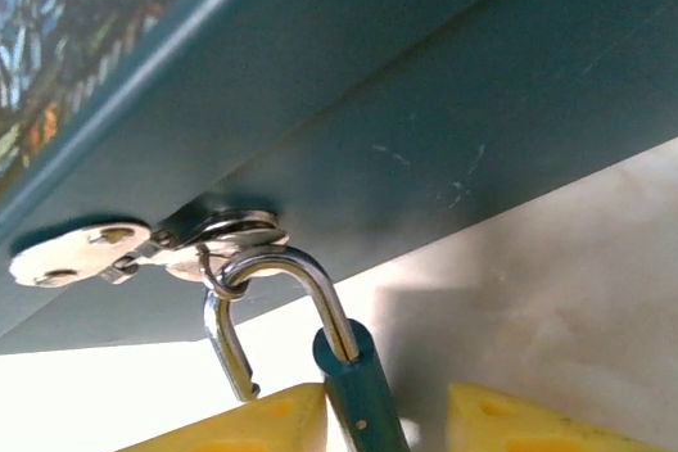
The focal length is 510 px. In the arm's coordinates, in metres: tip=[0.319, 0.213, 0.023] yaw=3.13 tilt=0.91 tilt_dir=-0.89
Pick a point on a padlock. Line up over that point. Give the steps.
Padlock: pixel (364, 417)
Spot straight below the gripper: (388, 408)
Gap right in the picture: about 0.001 m
Gap up in the picture: about 0.000 m
Picture right, in the arm's axes = (cos(yaw), sin(yaw)) = (cos(3.13), sin(3.13)) = (-1.000, 0.012)
Picture up, in the arm's axes = (-sin(yaw), cos(yaw)) = (-0.012, -1.000)
Move = gap right * picture right + gap up * picture up = 0.001 * (-1.000, 0.012) + 0.000 * (-0.012, -1.000) = (-0.001, 0.000) m
Goal = tip + move = (0.319, 0.213) + (-0.001, 0.000) = (0.318, 0.213) m
Length of the move = sqrt((-0.001)^2 + 0.000^2) = 0.001 m
Lined up to begin with (within 0.02 m)? 0.001 < 0.02, so yes
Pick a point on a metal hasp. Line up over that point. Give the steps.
Metal hasp: pixel (212, 225)
Spot straight below the gripper: (388, 408)
Gap right in the picture: about -0.002 m
Gap up in the picture: about 0.029 m
Picture right, in the arm's axes = (cos(yaw), sin(yaw)) = (cos(3.13), sin(3.13)) = (-1.000, 0.012)
Picture up, in the arm's axes = (-sin(yaw), cos(yaw)) = (-0.012, -1.000)
Move = gap right * picture right + gap up * picture up = -0.002 * (-1.000, 0.012) + 0.029 * (-0.012, -1.000) = (0.002, -0.029) m
Goal = tip + move = (0.319, 0.213) + (0.002, -0.029) = (0.321, 0.184) m
Length of the move = sqrt(0.002^2 + (-0.029)^2) = 0.029 m
Lined up to begin with (within 0.02 m)? 0.029 >= 0.02, so no
